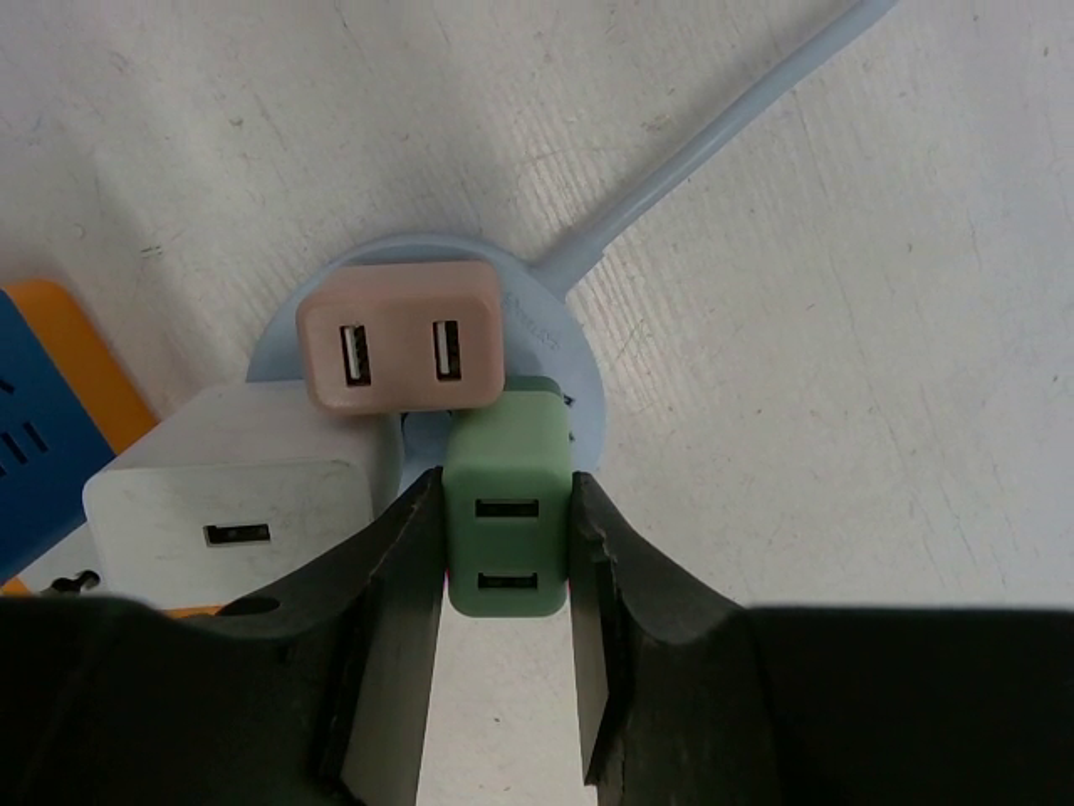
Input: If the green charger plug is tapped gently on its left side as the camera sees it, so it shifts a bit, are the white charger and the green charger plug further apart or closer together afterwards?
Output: further apart
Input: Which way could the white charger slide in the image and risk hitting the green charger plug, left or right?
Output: right
